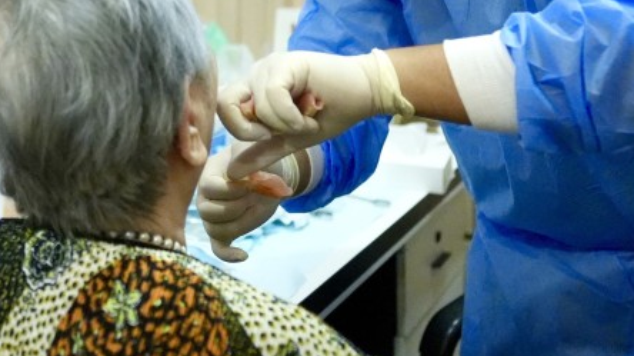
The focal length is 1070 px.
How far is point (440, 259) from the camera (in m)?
2.377
